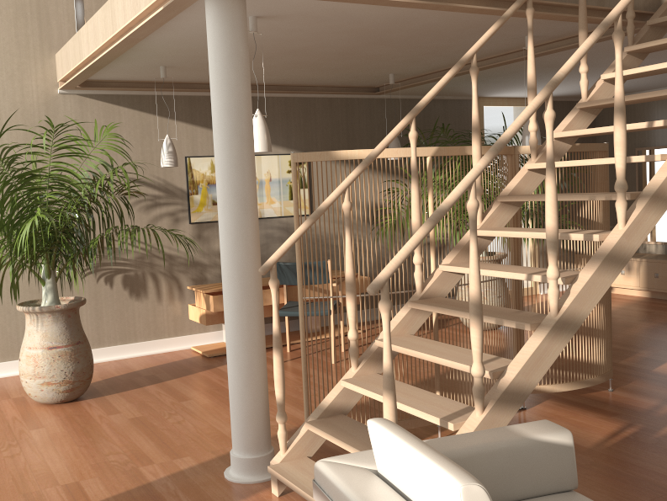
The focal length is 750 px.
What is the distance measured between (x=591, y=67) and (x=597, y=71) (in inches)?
13.5

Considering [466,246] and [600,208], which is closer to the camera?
[466,246]

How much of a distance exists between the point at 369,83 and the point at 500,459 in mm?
5664

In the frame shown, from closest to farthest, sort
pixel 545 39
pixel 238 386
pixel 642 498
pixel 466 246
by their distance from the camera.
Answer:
pixel 642 498, pixel 238 386, pixel 466 246, pixel 545 39

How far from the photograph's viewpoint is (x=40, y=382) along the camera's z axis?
5.16 metres

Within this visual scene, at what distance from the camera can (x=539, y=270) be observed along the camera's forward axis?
3.50m

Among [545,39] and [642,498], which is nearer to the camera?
[642,498]

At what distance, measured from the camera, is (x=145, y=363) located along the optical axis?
6489mm

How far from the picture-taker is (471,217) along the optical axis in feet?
9.43

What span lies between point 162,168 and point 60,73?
121 centimetres

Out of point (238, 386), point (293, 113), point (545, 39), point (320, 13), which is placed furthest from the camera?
point (293, 113)

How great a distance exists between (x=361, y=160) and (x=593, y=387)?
3.68 meters

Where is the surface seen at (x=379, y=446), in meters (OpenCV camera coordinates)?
(0.14, 0.59, 2.26)

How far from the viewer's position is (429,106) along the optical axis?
8343 millimetres

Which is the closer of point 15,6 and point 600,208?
point 600,208

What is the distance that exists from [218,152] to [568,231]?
1718mm

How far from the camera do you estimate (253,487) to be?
12.0 ft

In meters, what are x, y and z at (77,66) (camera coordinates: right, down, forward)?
(-1.96, -1.41, 5.66)

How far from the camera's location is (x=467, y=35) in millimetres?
5360

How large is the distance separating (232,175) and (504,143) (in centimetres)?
136

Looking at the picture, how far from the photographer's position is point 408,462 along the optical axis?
6.77 ft

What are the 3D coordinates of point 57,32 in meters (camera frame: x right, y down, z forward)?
(-2.36, -1.87, 6.33)

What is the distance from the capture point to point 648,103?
900cm
